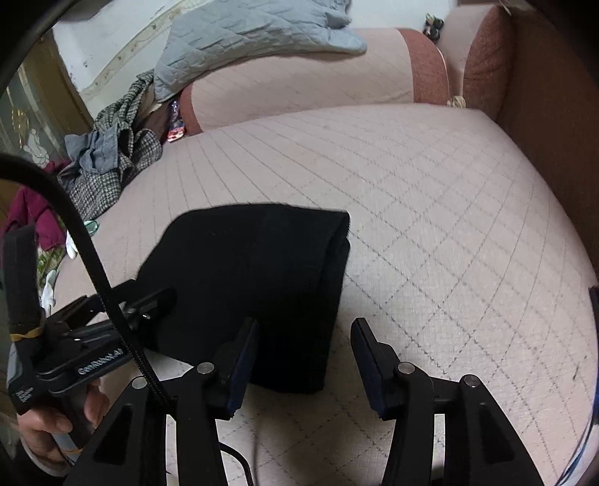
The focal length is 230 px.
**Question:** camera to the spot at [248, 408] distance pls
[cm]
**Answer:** The depth is 14.6 centimeters.

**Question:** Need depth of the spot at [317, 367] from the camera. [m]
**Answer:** Looks like 0.137 meters.

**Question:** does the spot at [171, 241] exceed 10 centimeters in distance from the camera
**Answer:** yes

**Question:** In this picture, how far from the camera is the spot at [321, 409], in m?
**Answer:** I'd estimate 0.136 meters.

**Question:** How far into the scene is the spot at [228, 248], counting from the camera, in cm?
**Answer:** 18.1 centimeters.

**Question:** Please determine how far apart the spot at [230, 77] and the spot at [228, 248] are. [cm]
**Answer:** Best guess: 60.0 centimeters.

